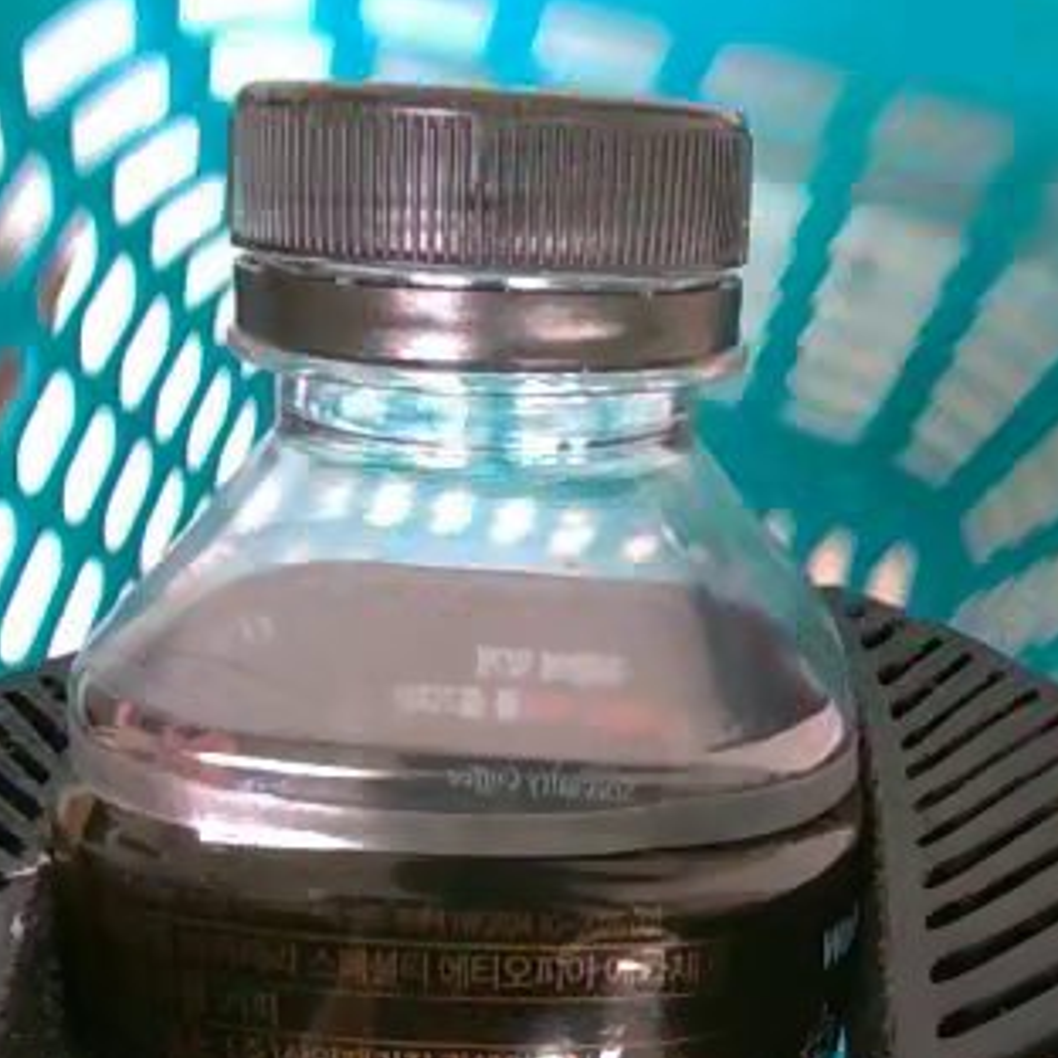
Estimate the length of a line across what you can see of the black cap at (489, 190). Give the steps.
True size ~ 1.1 cm
Endpoints: (486, 274), (494, 94)
Size in the image = sqrt((494 - 486)**2 + (274 - 94)**2) = 180 px
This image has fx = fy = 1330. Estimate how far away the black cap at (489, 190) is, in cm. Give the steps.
Depth = focal length * true size / size in the image = 1330 * 1.1 / 180 = 8.1 cm
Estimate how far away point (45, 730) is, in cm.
11.2
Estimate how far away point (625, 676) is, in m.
0.09
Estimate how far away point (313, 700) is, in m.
0.09
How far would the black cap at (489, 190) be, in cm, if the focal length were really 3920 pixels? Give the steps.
Depth = focal length * true size / size in the image = 3920 * 1.1 / 180 = 24.0 cm
